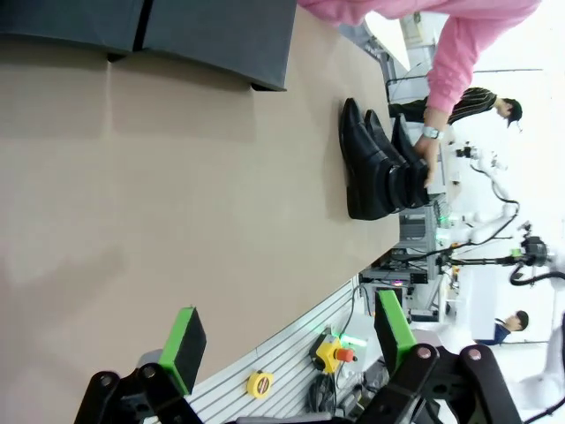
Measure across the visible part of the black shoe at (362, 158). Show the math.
Real span ~ 9.2 cm
Opposite edges: (344, 161), (386, 156)
Span in pixels = sqrt((386 - 344)**2 + (161 - 156)**2) = 42 px
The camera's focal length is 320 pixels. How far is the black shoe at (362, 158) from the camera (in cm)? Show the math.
Distance = focal length * real span / span in pixels = 320 * 9.2 / 42 = 70.1 cm
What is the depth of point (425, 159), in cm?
79.8
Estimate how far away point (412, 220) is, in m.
2.833
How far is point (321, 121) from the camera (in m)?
0.608
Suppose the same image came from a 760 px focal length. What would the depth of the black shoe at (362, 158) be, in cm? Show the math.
Distance = focal length * real span / span in pixels = 760 * 9.2 / 42 = 166.5 cm
